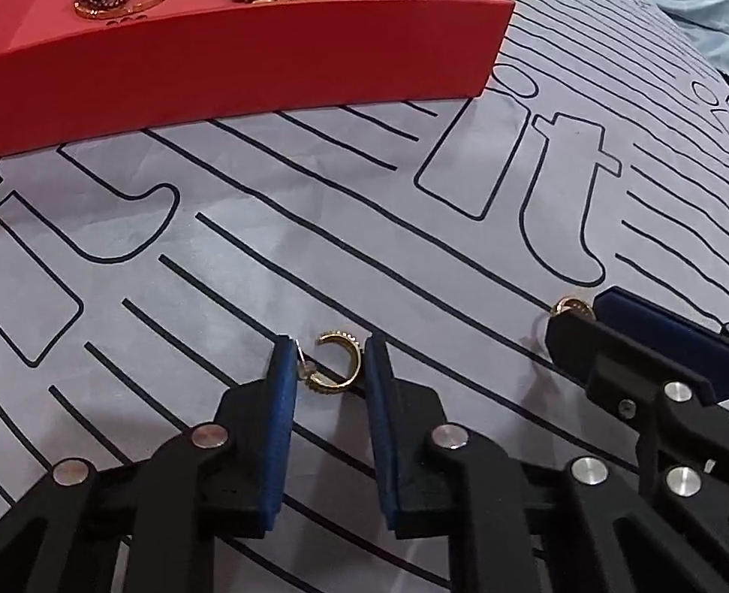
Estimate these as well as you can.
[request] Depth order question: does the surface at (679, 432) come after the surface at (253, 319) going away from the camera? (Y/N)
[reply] N
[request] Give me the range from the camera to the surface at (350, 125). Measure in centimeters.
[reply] Close to 16.9 centimetres.
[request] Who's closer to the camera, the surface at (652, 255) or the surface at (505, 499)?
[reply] Should be the surface at (505, 499).
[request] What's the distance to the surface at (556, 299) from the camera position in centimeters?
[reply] Its depth is about 15.0 centimetres.
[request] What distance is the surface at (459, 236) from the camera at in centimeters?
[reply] The camera is 15.5 centimetres from the surface at (459, 236).
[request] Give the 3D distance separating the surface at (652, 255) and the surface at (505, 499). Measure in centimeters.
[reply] My estimate is 14.4 centimetres.
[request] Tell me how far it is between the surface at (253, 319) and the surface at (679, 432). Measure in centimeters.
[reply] I get 11.4 centimetres.
